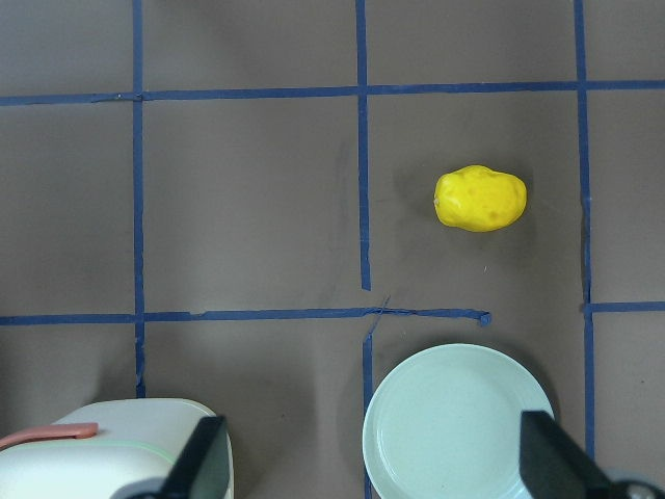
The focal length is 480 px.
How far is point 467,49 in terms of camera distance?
524 mm

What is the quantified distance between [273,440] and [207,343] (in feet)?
0.415

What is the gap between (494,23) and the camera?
52.4 centimetres

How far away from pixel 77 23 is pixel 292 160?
281mm

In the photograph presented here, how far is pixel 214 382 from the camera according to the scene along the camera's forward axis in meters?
0.520

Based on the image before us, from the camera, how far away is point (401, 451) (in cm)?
50.9

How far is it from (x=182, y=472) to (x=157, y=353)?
0.438 metres

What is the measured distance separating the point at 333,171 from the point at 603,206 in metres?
0.295

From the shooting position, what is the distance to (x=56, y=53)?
1.723ft

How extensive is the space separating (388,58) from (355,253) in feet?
0.703

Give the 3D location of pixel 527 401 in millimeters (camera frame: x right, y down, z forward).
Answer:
(202, 158, 504)

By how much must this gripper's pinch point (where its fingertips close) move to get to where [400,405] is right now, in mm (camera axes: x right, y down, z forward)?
(58, 105, 348)

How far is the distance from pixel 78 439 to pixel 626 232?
1.842 feet

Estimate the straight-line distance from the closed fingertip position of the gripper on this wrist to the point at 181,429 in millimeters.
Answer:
316

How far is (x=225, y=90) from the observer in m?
0.524

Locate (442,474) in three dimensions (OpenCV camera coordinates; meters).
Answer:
(0.115, 0.237, 0.511)

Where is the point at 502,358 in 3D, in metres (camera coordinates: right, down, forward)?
(0.174, 0.111, 0.498)

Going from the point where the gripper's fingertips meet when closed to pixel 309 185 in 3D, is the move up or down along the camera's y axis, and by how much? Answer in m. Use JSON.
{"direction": "up", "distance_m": 0.129}

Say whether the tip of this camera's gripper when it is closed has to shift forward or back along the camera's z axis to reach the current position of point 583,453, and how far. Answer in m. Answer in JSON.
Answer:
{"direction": "back", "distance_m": 0.041}

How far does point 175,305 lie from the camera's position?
522mm

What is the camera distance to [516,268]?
521 millimetres

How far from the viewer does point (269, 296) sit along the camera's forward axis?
52.2cm
